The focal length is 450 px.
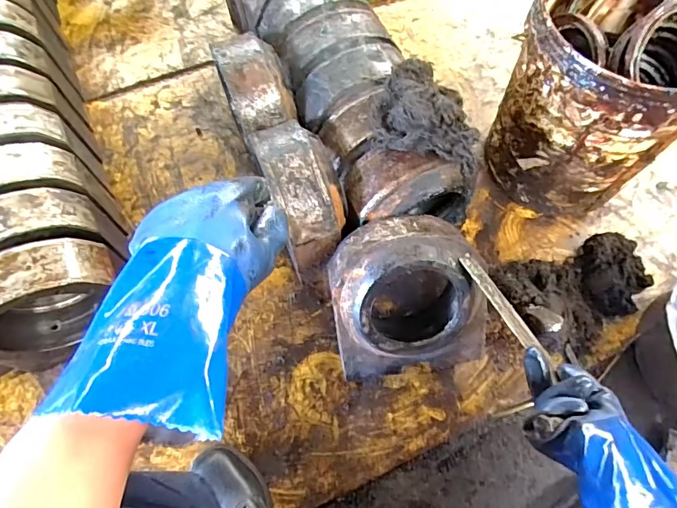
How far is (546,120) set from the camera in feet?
2.360

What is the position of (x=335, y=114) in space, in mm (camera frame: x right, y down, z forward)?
(-4, -228, 732)

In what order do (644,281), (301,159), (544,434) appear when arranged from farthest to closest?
(644,281) > (301,159) > (544,434)

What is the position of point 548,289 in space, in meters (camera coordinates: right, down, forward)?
(0.369, 0.062, 0.793)

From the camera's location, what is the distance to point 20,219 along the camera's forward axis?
66.0cm

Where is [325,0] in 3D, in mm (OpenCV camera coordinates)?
(-24, -457, 807)

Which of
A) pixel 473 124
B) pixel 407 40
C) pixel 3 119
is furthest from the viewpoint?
pixel 407 40

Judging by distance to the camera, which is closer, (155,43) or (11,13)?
(11,13)

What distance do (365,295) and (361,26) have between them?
477mm

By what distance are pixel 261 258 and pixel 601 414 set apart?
379 millimetres

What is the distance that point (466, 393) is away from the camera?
2.517 feet

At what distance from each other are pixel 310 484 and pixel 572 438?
42.4cm

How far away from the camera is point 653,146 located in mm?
693

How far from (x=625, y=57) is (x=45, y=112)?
0.920 meters

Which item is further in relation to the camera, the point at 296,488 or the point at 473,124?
the point at 473,124

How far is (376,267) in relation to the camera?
61.6 centimetres

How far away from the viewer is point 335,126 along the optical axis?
72.1 centimetres

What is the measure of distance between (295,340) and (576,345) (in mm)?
489

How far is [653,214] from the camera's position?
898 mm

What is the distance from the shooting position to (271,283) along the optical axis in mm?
846

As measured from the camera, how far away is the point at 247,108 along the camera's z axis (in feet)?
2.464

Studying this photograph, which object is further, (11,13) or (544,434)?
(11,13)

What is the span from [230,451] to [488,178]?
705mm
